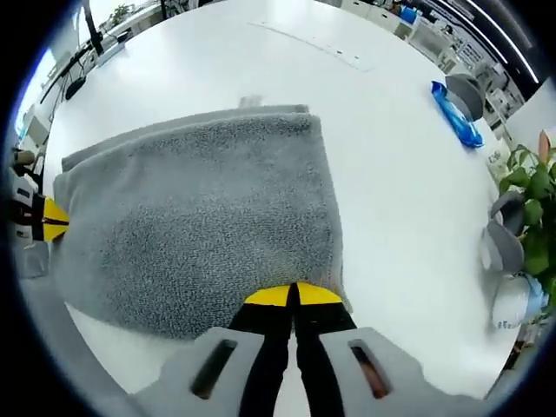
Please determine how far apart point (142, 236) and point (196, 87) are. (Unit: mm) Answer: Measured in 3D, the distance from point (142, 236) to point (196, 87) is 177 mm.
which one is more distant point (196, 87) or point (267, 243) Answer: Of point (196, 87) and point (267, 243), the more distant from the viewpoint is point (196, 87).
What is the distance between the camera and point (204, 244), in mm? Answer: The estimated depth of point (204, 244) from the camera is 110 mm.
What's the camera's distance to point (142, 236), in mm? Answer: Point (142, 236) is at a depth of 105 mm.
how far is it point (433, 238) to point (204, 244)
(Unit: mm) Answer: The direct distance between point (433, 238) and point (204, 244) works out to 216 mm.
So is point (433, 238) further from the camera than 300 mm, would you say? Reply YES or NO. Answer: NO.
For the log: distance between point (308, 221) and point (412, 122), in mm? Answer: The Euclidean distance from point (308, 221) to point (412, 122) measures 224 mm.
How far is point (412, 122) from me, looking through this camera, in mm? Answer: In this image, the depth of point (412, 122) is roughly 201 mm.
